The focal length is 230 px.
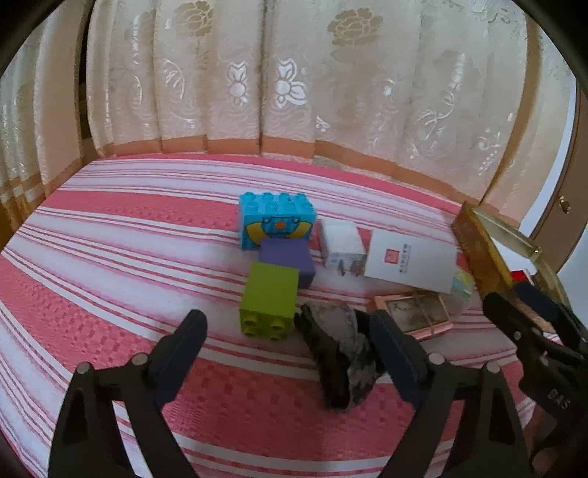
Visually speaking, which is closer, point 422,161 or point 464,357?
point 464,357

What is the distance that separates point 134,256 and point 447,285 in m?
0.271

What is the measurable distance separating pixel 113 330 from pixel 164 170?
26.7 centimetres

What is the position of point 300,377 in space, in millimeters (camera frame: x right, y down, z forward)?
(8, 78, 124)

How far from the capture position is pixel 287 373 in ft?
0.411

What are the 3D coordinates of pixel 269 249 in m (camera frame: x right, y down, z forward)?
(-0.014, -0.001, 0.174)

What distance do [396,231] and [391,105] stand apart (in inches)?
8.30

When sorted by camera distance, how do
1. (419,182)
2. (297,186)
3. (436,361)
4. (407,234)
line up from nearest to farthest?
(436,361)
(407,234)
(297,186)
(419,182)

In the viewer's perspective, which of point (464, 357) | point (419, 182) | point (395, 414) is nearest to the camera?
point (395, 414)

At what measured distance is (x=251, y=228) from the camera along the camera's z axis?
18.0cm

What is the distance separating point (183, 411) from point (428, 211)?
406 mm

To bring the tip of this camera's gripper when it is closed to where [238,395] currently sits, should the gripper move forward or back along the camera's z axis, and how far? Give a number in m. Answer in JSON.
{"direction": "back", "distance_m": 0.020}

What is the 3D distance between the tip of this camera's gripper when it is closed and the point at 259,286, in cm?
2.2

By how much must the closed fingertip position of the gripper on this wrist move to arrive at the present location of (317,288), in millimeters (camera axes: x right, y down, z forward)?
(25, -5, 49)

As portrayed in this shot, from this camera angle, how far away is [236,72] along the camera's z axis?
251 millimetres

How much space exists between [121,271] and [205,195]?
13.9cm

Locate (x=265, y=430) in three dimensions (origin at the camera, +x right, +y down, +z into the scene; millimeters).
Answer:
(-13, 100, 97)

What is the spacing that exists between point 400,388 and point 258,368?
0.088 metres

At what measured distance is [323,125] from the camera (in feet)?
1.121

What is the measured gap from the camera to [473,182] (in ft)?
1.174

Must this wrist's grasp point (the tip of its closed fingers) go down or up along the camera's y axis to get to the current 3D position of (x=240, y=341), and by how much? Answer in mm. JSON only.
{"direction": "down", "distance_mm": 24}

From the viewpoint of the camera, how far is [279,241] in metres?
0.182

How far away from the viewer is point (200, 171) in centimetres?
30.5

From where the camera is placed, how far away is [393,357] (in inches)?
2.98

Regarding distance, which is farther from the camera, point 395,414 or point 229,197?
point 229,197

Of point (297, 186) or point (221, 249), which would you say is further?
point (297, 186)

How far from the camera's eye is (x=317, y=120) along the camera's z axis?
0.337 metres
